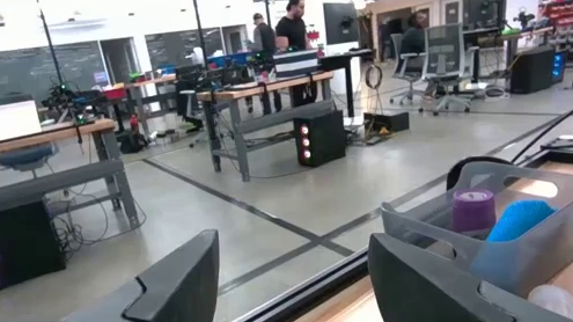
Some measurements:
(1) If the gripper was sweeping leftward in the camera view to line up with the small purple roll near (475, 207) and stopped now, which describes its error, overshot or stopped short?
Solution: Overshot.
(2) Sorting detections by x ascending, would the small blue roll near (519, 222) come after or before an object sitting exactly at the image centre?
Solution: After.
